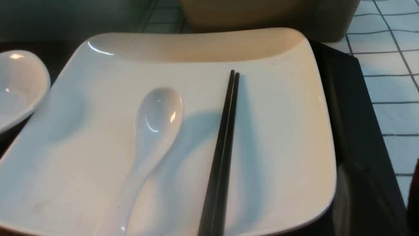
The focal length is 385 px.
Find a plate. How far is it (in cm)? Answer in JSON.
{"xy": [286, 121], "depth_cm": 32.0}
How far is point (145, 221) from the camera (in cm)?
25.6
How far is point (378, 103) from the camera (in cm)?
34.5
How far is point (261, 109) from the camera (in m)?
0.335
